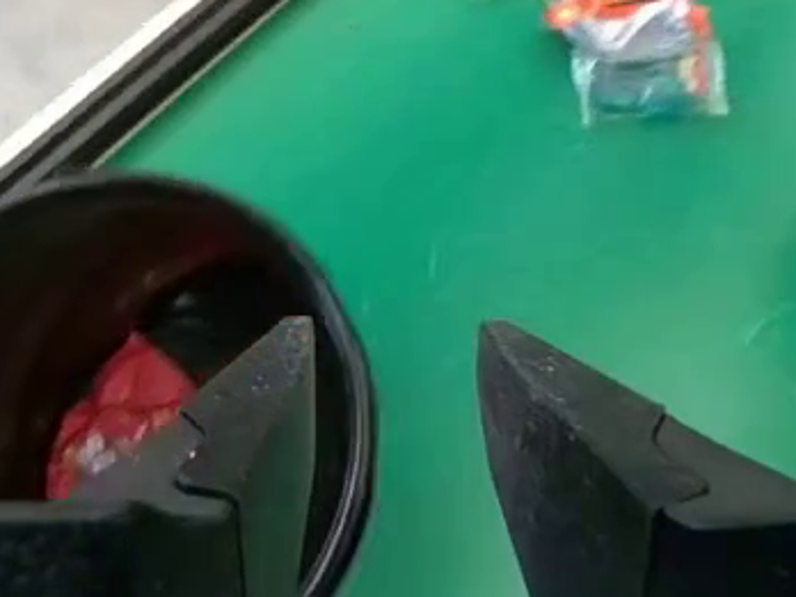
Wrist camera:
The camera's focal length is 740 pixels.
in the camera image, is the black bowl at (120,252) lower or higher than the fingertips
higher
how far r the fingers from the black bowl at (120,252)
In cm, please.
17.8 centimetres
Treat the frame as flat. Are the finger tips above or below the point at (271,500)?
above
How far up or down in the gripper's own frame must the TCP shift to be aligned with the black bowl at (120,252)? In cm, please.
down 4.5 centimetres
